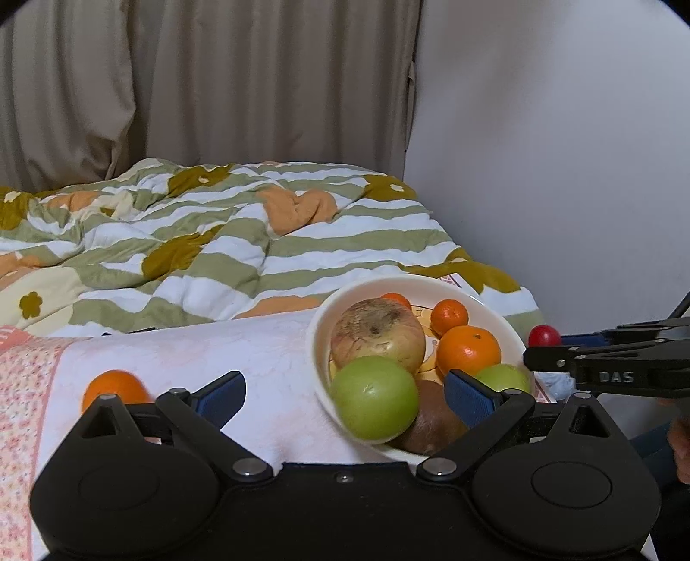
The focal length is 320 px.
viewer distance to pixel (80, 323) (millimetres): 468
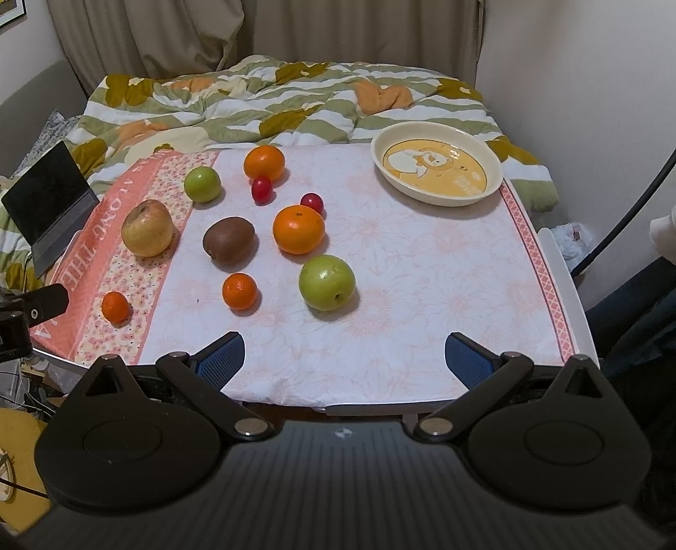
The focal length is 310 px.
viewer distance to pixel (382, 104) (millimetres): 946
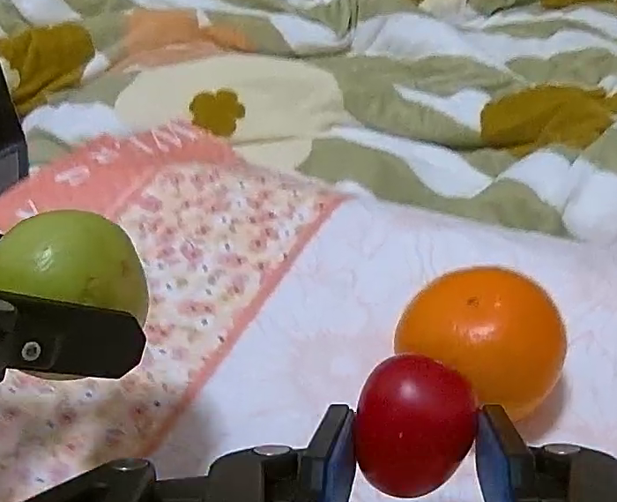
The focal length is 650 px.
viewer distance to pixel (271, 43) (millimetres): 884
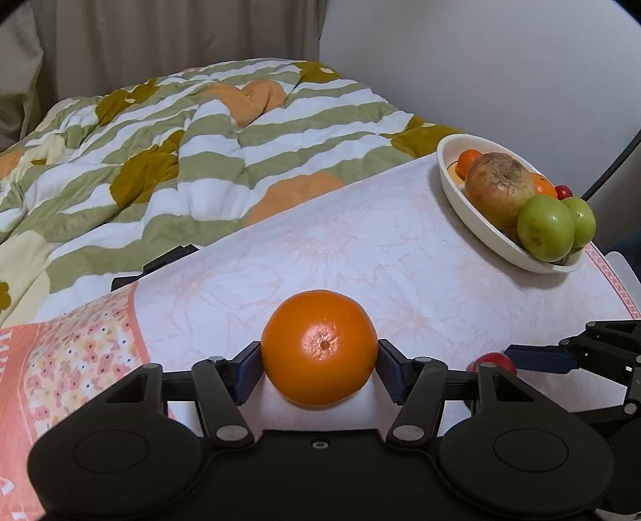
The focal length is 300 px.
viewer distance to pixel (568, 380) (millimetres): 180
